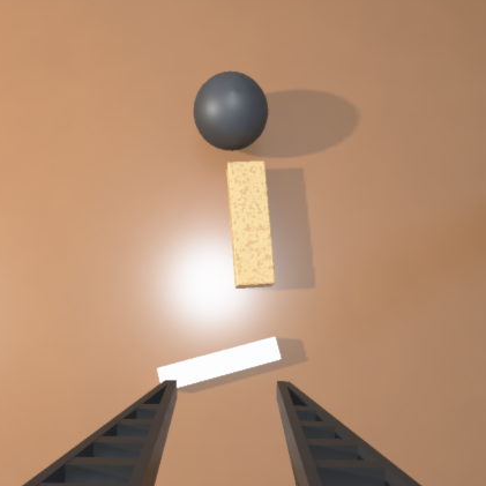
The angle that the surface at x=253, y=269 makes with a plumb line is 90 degrees.
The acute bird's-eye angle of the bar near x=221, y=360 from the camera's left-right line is 15 degrees.
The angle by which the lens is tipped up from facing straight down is 15 degrees.
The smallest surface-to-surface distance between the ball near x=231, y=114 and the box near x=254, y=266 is 0.4 inches.
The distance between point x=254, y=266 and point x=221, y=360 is 2.8 inches.
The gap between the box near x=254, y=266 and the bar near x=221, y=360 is 1.5 inches.
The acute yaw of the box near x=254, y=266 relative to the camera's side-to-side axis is 86 degrees.
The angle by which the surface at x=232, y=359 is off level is 0 degrees.
